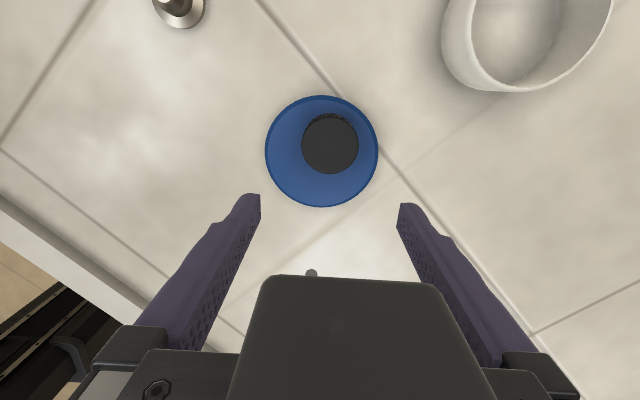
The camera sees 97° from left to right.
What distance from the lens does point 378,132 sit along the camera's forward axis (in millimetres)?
283

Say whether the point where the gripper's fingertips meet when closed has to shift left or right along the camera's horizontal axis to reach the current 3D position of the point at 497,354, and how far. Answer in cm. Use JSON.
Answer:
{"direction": "right", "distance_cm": 4.1}

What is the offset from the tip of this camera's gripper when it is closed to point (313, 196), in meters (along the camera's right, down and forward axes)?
(-0.013, -0.010, 0.133)

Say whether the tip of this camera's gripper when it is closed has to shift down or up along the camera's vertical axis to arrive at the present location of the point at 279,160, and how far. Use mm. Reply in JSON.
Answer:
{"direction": "up", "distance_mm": 46}

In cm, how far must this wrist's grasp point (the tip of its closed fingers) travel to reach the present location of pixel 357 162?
13.0

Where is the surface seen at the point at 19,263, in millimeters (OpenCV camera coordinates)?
(-1618, 342, 1530)

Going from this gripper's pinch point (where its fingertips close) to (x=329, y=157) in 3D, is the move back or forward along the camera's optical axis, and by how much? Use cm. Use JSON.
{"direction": "forward", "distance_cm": 8.2}

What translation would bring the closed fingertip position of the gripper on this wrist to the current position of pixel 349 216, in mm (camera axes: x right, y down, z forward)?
(28, 12, 151)

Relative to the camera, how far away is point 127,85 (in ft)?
0.89

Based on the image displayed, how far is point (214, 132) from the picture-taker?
28.7cm

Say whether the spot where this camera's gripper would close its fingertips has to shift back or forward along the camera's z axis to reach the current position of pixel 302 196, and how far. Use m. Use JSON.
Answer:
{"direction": "forward", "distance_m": 0.134}

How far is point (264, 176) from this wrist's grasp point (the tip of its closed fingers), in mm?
154

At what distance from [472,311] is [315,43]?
0.809ft

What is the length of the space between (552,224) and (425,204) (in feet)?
0.48

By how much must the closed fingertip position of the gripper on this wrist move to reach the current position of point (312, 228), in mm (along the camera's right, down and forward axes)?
(-14, 26, 158)

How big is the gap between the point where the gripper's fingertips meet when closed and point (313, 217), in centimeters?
15.4

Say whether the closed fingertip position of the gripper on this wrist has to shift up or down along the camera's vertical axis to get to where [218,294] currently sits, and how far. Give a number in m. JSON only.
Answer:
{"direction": "down", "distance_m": 0.028}

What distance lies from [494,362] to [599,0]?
273 mm

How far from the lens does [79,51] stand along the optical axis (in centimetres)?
26.2

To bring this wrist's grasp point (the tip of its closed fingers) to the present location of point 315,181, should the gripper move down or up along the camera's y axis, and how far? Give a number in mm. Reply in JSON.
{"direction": "up", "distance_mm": 26}
